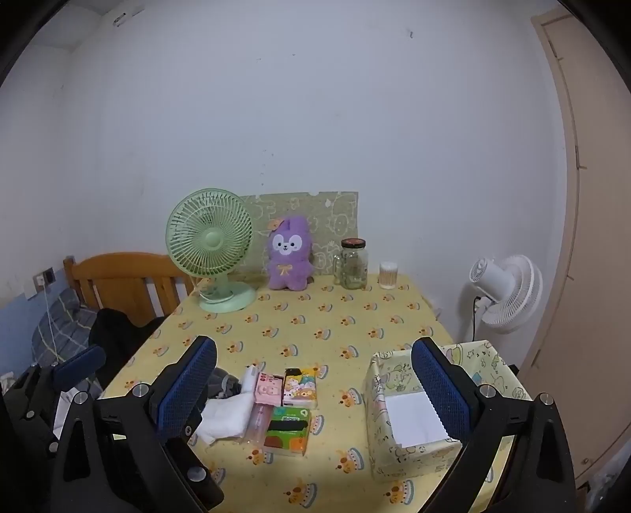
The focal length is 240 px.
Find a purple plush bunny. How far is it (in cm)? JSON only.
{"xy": [290, 268], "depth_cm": 71.0}
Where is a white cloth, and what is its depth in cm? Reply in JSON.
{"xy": [224, 417], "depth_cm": 26.8}
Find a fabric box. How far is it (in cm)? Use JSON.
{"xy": [391, 375], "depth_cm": 31.3}
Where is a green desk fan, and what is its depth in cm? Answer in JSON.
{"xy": [209, 227], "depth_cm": 50.5}
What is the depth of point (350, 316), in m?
0.587
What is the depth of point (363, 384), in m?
0.375
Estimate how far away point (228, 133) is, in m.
0.667
